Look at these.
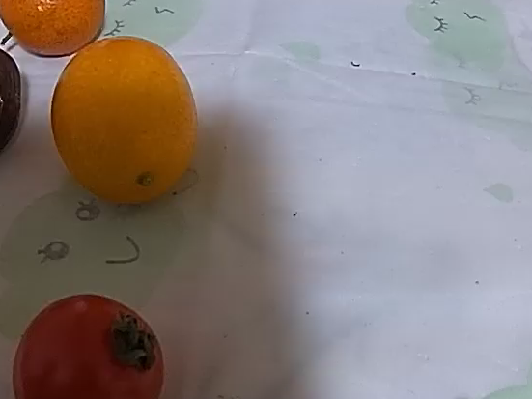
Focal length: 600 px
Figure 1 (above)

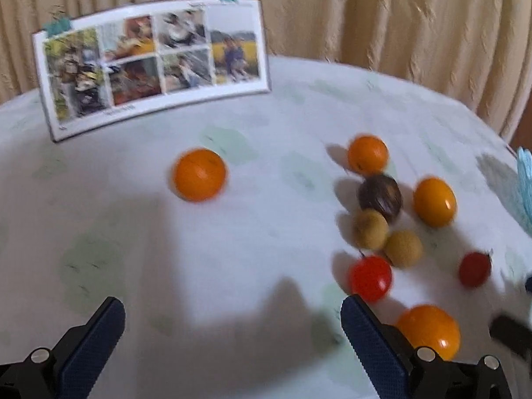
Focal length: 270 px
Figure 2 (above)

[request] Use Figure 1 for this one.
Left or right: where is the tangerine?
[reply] Left
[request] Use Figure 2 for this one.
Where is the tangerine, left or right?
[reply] Right
